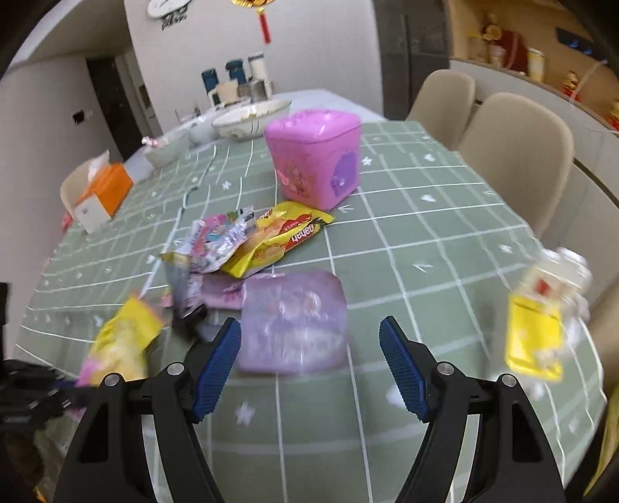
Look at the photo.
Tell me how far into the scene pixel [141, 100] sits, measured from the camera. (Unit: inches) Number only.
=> 102.4
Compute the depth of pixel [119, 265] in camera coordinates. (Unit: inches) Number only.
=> 9.9
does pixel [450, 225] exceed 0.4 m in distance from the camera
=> no
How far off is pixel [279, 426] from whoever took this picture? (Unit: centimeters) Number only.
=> 12.3
